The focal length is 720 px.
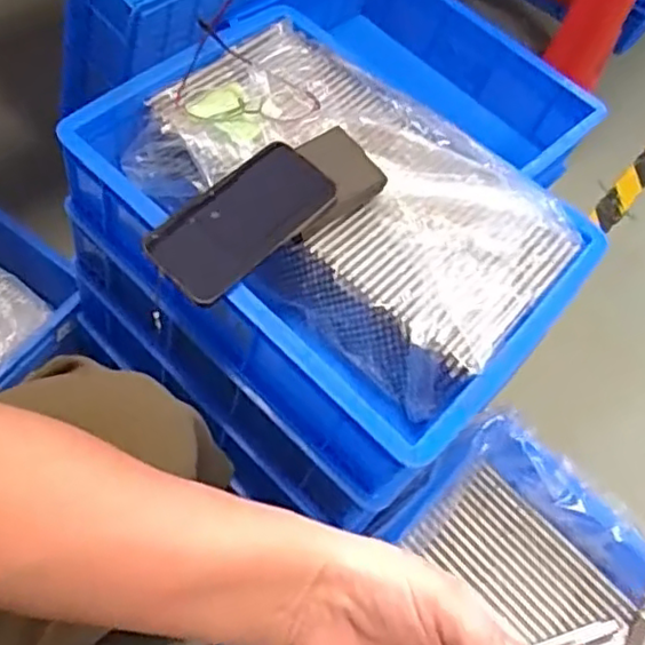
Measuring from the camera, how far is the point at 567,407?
1052 millimetres

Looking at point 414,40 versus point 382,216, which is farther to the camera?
point 414,40

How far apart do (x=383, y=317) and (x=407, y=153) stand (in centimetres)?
17.1

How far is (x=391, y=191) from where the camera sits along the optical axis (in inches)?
25.63

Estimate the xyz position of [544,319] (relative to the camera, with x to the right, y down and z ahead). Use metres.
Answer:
(0.179, -0.006, 0.615)

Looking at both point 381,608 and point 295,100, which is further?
point 295,100

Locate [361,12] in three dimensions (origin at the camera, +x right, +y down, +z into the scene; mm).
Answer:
(59, -460, 1021)

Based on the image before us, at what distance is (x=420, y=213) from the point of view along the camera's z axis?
25.54 inches

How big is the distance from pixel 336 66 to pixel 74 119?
0.27 m

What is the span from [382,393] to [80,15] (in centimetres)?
55.1

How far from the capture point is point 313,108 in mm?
673

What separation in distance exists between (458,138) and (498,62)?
0.40 m

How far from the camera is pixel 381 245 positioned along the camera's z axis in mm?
626

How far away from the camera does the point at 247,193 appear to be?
57.0 centimetres

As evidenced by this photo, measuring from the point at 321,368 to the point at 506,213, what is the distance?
0.24m

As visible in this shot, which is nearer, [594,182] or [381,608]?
[381,608]

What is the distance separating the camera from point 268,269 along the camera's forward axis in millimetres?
634

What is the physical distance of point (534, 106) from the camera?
979 mm

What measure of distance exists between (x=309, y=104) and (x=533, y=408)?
1.884ft

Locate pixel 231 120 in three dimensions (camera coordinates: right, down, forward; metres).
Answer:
(-0.085, -0.189, 0.646)

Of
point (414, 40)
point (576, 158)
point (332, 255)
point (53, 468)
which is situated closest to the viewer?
point (53, 468)

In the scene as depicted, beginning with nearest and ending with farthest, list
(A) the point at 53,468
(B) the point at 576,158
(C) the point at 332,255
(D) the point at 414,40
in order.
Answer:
(A) the point at 53,468, (C) the point at 332,255, (D) the point at 414,40, (B) the point at 576,158

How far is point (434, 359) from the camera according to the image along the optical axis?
23.05 inches
